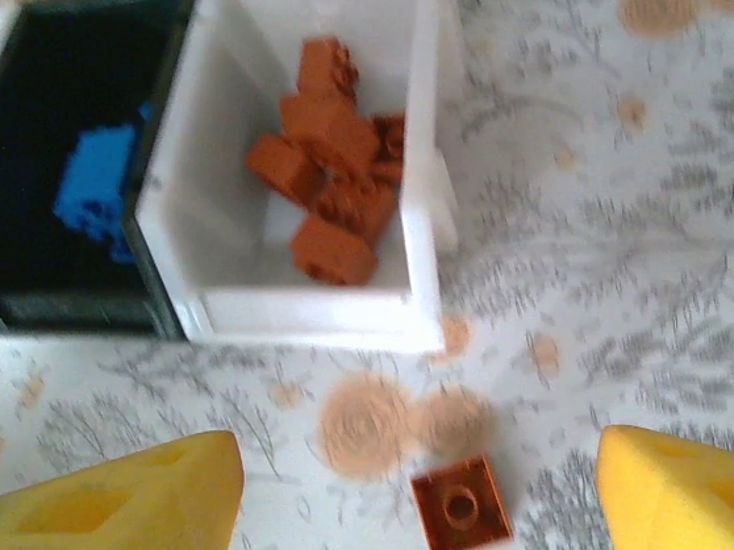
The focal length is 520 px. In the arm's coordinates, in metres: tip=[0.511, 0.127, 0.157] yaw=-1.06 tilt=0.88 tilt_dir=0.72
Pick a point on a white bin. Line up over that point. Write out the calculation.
White bin: pixel (217, 232)
Going straight down, the gripper lands at: (489, 470)
Error right in the image: about -0.117 m
Error up in the image: about 0.106 m
Image right, in the arm's axes = (cos(yaw), sin(yaw)) = (cos(-1.06), sin(-1.06)) = (0.489, -0.872)
Image up, in the arm's axes = (-sin(yaw), cos(yaw)) = (0.872, 0.489)
Move = error right * image right + error up * image up = -0.117 * (0.489, -0.872) + 0.106 * (0.872, 0.489) = (0.035, 0.154) m
Goal = tip + move = (0.511, 0.127) + (0.035, 0.154) = (0.546, 0.281) m
Length of the move = sqrt(0.035^2 + 0.154^2) = 0.158 m
Already lined up (within 0.02 m)? 0.158 >= 0.02, so no
